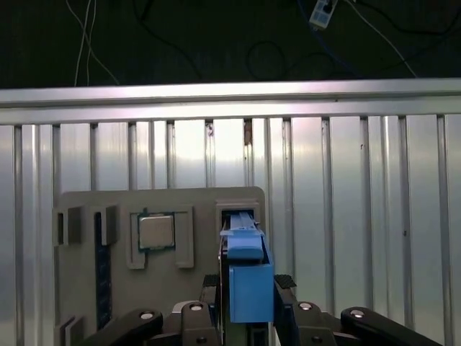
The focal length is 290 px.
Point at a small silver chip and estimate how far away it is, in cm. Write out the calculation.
Pixel: (155, 227)
Endpoints: (155, 216), (157, 249)
Size in pixels = √((157 − 155)² + (249 − 216)²) = 33 px
Real size ≈ 3.2 cm
Distance from the camera = focal length × real size / size in pixels = 290 × 3.2 / 33 = 28.1 cm
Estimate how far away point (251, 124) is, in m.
0.298
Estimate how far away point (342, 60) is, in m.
1.140
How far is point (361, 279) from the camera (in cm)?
29.1
